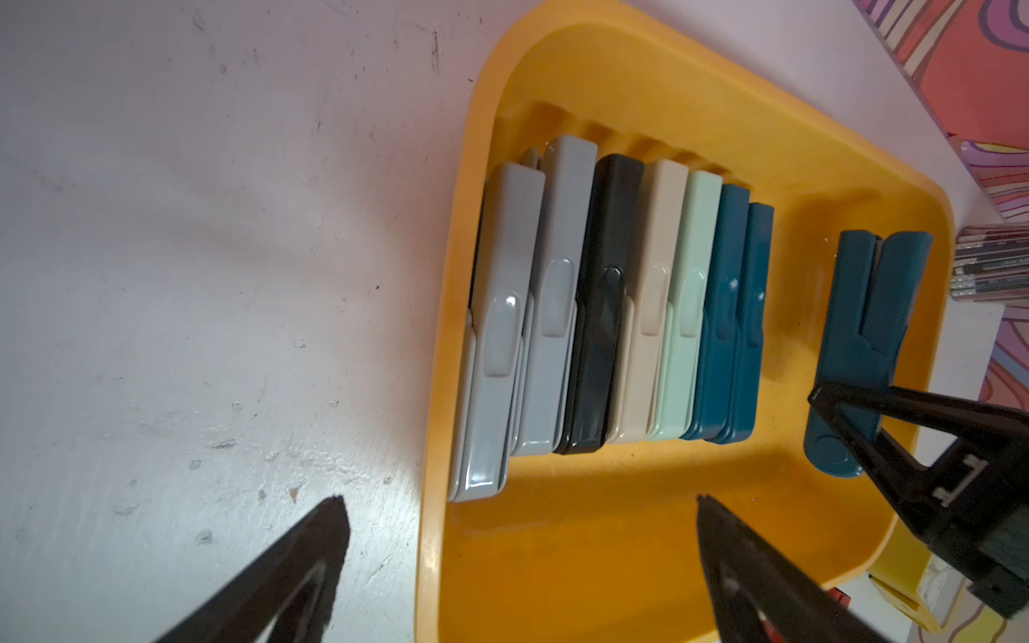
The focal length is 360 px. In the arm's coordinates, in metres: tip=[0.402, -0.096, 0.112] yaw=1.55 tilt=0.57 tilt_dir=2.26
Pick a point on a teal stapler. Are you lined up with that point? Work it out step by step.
Teal stapler: pixel (868, 312)
Where the gripper would land: (451, 427)
Gap right in the image ≈ 0.246 m
Gap up in the image ≈ 0.037 m
Image right, in the arm's axes = (cos(yaw), sin(yaw)) = (cos(1.55), sin(1.55)) = (0.021, 1.000)
Image up, in the arm's axes = (-sin(yaw), cos(yaw)) = (-1.000, 0.021)
Move = gap right * image right + gap up * image up = 0.246 * (0.021, 1.000) + 0.037 * (-1.000, 0.021) = (-0.032, 0.247) m
New position = tip + move = (0.402, -0.096) + (-0.032, 0.247) = (0.370, 0.151) m
Distance to move = sqrt((-0.032)^2 + 0.247^2) = 0.249 m
Lined up (within 0.02 m)? 0.249 >= 0.02, so no
